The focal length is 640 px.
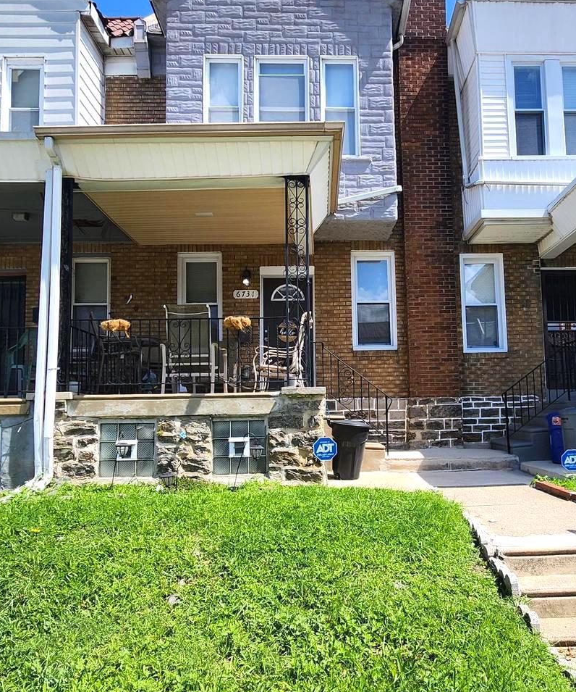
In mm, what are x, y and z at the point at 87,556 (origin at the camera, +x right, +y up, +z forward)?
(-1526, -1614, 4897)

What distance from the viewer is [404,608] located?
4.04 m

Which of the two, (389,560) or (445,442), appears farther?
(445,442)

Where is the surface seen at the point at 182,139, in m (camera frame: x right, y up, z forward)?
(-1.27, 2.50, 8.14)

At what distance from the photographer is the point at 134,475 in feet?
26.0

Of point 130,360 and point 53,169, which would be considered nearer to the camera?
point 53,169

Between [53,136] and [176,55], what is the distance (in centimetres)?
451

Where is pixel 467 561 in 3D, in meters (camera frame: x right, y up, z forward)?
(1.41, -1.70, 4.79)

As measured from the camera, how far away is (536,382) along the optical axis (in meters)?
11.6

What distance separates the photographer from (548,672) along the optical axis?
3.43m

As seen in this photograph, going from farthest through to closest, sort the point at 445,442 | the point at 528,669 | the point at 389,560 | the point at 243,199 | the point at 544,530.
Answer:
the point at 445,442 > the point at 243,199 > the point at 544,530 > the point at 389,560 > the point at 528,669

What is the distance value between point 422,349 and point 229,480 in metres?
5.29

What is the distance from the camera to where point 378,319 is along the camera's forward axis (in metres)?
12.0

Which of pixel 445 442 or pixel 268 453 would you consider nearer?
pixel 268 453

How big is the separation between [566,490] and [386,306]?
5525 millimetres

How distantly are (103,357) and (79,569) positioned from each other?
188 inches

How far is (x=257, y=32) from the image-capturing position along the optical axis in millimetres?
11966

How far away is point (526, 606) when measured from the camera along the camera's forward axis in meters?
4.34

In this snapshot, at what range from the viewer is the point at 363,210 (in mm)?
11055

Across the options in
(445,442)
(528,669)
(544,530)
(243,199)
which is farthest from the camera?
(445,442)

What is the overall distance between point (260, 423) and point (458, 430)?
5.04 metres

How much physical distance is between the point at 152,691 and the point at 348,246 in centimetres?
969

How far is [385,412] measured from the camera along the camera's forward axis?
1136cm
